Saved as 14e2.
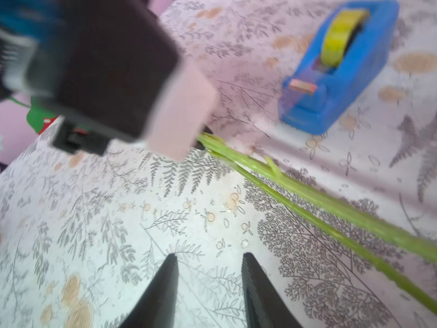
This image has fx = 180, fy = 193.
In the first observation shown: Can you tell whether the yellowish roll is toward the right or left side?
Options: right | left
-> right
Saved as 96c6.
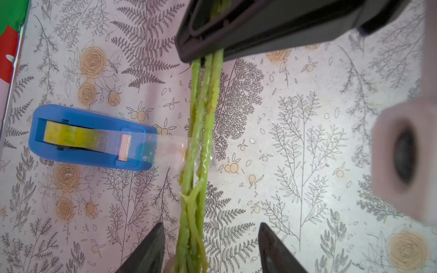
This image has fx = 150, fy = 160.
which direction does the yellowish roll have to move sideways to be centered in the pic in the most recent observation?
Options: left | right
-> right
